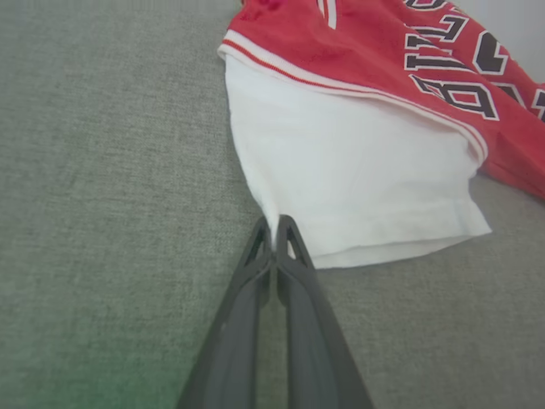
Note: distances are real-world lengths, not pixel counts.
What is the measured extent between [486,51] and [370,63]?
13.9 centimetres

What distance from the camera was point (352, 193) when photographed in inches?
5.15

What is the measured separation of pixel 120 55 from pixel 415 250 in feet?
0.59

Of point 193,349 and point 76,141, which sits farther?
point 76,141

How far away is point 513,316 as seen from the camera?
12.9 centimetres

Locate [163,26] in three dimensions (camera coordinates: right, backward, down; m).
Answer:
(-0.067, -0.167, -0.109)

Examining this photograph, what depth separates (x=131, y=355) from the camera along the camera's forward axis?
0.08 metres

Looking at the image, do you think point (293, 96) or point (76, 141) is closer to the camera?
point (76, 141)

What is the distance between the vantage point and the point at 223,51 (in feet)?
0.50

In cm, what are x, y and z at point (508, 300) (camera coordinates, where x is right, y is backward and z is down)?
(12.1, -13.3, 4.9)

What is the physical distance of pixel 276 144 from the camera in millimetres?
136

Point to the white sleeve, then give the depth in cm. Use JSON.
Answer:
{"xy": [354, 176], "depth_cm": 13.6}

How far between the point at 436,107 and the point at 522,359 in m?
0.14

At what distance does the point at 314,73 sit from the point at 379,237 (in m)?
0.11

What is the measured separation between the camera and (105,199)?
9.9 cm

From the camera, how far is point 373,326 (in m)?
0.11

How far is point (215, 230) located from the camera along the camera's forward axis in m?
0.10

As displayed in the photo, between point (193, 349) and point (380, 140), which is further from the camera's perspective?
point (380, 140)
